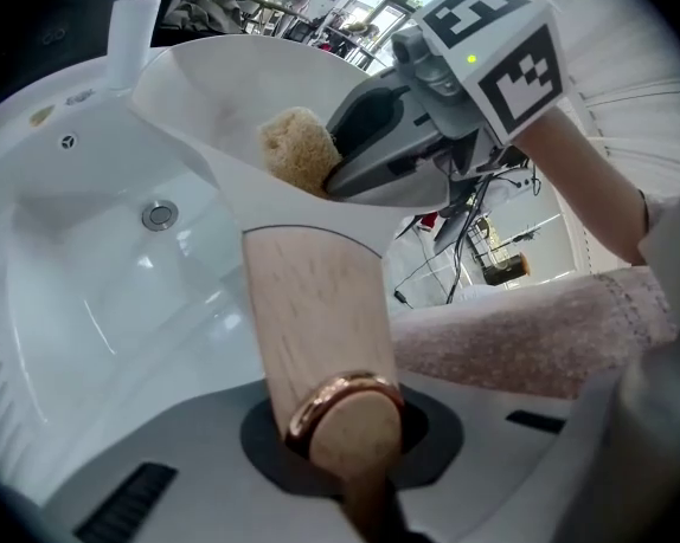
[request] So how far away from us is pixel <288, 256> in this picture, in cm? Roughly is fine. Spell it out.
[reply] Seven centimetres.
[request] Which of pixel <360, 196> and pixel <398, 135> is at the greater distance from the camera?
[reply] Pixel <360, 196>.
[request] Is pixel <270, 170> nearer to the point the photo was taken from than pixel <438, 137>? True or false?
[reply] False.
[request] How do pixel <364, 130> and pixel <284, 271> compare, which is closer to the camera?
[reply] Pixel <284, 271>.
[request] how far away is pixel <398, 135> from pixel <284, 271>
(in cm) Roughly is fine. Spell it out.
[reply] Twelve centimetres.
